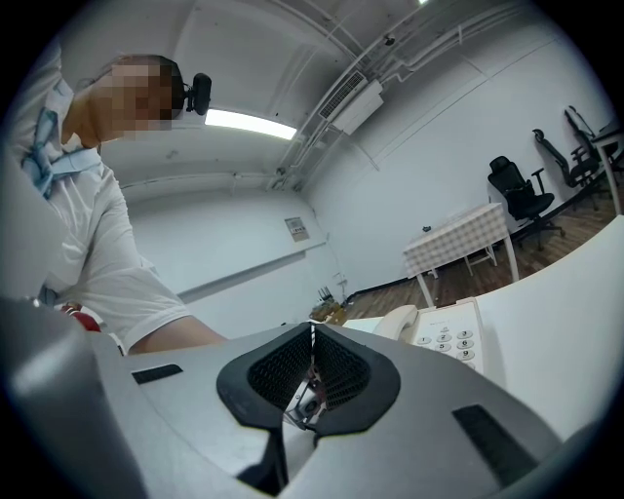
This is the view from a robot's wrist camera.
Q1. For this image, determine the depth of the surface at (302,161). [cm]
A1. 249.4cm

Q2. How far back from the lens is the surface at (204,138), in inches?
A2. 56.0in

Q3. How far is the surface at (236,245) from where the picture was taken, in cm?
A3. 208.5cm

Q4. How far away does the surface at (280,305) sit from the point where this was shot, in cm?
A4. 223.5cm

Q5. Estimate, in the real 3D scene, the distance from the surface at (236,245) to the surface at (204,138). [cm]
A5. 158.4cm

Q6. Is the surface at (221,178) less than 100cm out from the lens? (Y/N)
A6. N

